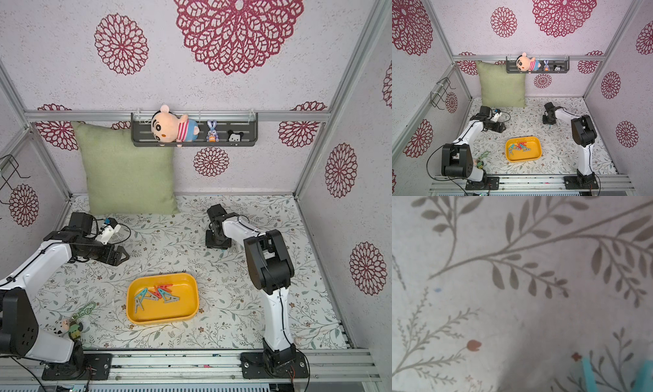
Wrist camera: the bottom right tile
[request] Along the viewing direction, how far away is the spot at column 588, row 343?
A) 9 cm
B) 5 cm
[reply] A
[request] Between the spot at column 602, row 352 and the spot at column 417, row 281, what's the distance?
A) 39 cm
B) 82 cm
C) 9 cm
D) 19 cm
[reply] C
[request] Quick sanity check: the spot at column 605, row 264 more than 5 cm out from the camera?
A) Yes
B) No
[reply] A
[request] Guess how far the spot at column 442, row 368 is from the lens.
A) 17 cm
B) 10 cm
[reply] B
